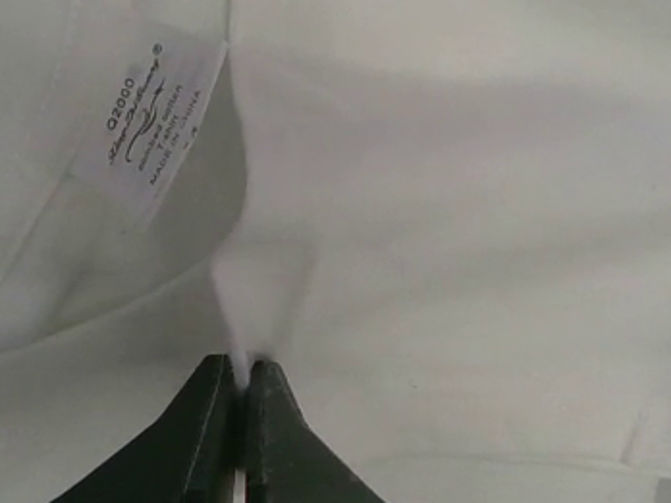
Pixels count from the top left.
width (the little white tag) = 1.6 cm
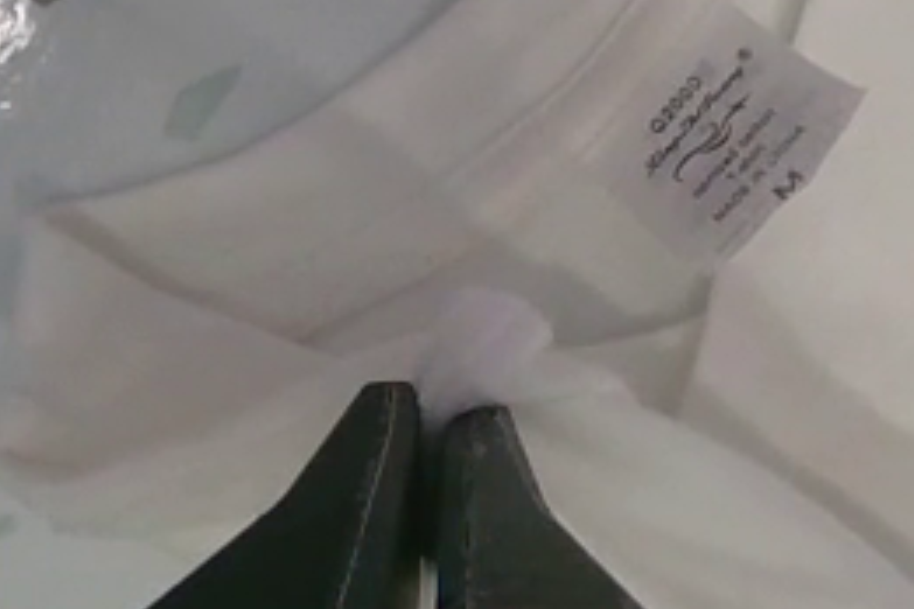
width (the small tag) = 3.2 cm
